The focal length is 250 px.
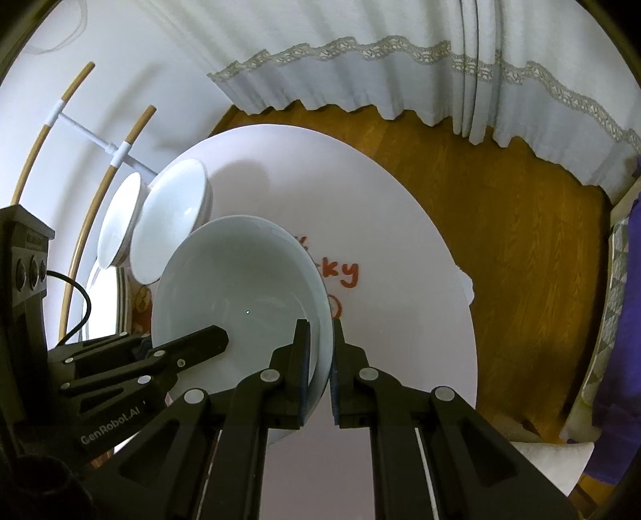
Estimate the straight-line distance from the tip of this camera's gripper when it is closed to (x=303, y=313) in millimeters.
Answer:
13

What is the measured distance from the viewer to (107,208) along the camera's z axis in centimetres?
103.2

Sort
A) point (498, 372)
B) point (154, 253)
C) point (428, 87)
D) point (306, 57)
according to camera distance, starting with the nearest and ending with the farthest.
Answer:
1. point (154, 253)
2. point (498, 372)
3. point (428, 87)
4. point (306, 57)

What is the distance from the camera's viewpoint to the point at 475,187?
765 millimetres

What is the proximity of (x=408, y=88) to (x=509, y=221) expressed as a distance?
648mm

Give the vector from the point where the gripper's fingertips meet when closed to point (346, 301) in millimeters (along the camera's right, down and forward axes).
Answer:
(19, -12, 31)

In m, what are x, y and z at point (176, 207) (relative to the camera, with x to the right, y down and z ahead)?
(-0.133, -0.055, 0.204)

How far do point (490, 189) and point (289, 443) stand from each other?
1004 millimetres

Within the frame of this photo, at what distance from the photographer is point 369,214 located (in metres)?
0.17

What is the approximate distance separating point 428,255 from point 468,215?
2.629ft

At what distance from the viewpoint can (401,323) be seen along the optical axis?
143mm

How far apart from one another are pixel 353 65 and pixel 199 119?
108.7 centimetres

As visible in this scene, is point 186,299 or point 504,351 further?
point 504,351

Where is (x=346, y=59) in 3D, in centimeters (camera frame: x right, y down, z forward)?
(12.6, -83.7, 73.0)

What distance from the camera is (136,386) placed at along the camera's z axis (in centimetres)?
7.9

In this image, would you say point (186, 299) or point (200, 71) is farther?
point (200, 71)

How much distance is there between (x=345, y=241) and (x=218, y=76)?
4.779 ft

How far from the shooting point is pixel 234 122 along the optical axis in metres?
1.44

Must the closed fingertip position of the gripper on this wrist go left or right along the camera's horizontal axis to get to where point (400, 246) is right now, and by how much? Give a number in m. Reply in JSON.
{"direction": "right", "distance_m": 0.055}

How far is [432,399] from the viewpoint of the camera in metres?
0.06

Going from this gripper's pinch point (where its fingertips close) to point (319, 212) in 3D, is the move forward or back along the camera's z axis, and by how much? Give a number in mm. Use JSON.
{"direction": "forward", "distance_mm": 55}

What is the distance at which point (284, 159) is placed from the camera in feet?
0.69

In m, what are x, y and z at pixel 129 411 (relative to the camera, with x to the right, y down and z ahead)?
(-0.078, 0.062, 0.067)

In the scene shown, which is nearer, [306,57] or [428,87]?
[428,87]

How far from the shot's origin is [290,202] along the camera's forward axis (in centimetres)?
19.7

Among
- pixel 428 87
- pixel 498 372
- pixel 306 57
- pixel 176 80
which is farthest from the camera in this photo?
pixel 176 80

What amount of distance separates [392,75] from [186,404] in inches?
42.12
